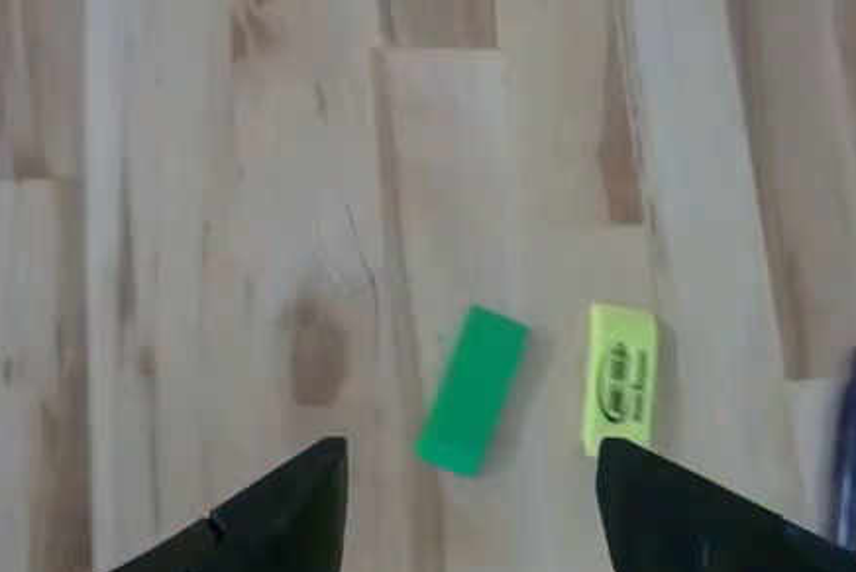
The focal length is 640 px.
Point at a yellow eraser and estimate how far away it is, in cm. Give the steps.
Position in the image: (621, 384)
Edge pixels: (588, 378), (654, 384)
Apparent size = √((654 − 588)² + (384 − 378)²) = 66 px
True size ≈ 2.2 cm
Distance = focal length × true size ÷ apparent size = 640 × 2.2 ÷ 66 = 21.3 cm
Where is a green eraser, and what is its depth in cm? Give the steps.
Position in the image: (454, 439)
Edge pixels: (444, 466), (503, 316)
Apparent size = √((503 − 444)² + (466 − 316)²) = 161 px
True size ≈ 4.9 cm
Distance = focal length × true size ÷ apparent size = 640 × 4.9 ÷ 161 = 19.5 cm
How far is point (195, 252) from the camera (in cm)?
19.3
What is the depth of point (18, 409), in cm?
17.9
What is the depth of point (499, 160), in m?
0.211
